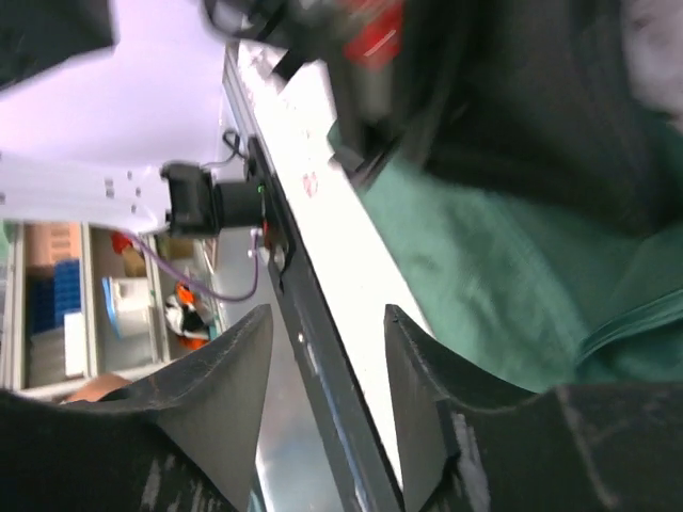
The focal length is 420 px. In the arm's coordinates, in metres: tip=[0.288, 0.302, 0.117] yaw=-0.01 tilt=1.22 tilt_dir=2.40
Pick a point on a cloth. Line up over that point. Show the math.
Cloth: at (546, 298)
Spot straight below the gripper: (523, 280)
Gap right in the image: about 0.012 m
Gap up in the image: about -0.005 m
Image right, in the arm's axes = (cos(yaw), sin(yaw)) = (cos(-0.01), sin(-0.01)) = (1.000, -0.010)
Image up, in the arm's axes = (-sin(yaw), cos(yaw)) = (0.010, 1.000)
Move = gap right * image right + gap up * image up = 0.012 * (1.000, -0.010) + (-0.005) * (0.010, 1.000) = (0.012, -0.005) m
Target = tip + move = (0.288, 0.302) + (0.012, -0.005) = (0.300, 0.297) m
Distance to move = sqrt(0.012^2 + (-0.005)^2) = 0.013 m
Lined up to begin with (within 0.02 m)? 0.013 < 0.02, so yes
